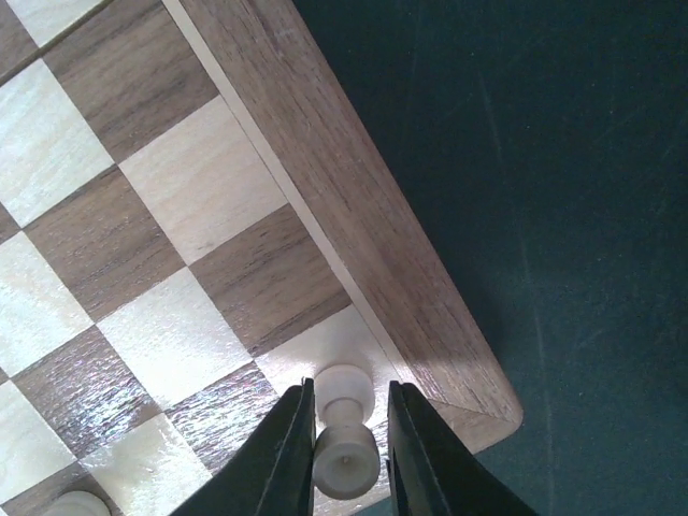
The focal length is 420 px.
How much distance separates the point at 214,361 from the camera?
11.1 cm

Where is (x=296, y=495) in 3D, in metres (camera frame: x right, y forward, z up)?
(-0.008, 0.073, -0.041)

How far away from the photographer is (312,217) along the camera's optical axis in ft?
0.33

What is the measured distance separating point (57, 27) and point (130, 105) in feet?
0.07

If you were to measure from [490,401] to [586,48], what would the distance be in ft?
0.33

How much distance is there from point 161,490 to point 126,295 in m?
0.06

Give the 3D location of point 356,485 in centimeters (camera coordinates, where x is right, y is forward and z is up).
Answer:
(0.3, 8.1, -4.4)

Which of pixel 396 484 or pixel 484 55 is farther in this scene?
pixel 484 55

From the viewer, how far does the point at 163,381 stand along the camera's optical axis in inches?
4.43

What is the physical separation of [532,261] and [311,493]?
0.09m

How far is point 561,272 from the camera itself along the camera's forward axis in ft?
0.42

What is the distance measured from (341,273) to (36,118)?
8.1 cm

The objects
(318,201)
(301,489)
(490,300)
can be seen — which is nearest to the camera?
(301,489)

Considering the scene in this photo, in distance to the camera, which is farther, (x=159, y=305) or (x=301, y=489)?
(x=159, y=305)

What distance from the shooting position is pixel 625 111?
0.388 ft

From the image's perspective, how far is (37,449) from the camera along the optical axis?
0.12 metres

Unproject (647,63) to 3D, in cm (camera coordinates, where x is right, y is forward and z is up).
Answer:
(8.5, 11.5, 5.4)

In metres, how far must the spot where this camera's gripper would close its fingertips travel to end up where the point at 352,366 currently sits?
0.01

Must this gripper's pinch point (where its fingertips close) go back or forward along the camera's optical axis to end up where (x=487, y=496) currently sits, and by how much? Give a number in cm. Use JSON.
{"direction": "back", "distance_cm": 4.5}

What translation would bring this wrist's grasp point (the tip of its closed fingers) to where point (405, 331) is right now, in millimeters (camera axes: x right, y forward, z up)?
(14, 12, 15)

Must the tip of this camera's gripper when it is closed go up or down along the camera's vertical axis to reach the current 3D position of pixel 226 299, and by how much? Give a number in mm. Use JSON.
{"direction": "up", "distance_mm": 23}

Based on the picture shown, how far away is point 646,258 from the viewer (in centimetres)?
12.7

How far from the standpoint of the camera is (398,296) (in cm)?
10.5

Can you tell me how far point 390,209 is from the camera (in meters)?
0.10

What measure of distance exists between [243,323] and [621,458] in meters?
0.14

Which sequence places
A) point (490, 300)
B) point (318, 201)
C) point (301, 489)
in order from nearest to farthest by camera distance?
point (301, 489), point (318, 201), point (490, 300)

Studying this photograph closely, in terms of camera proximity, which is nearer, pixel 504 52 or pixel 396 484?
pixel 396 484
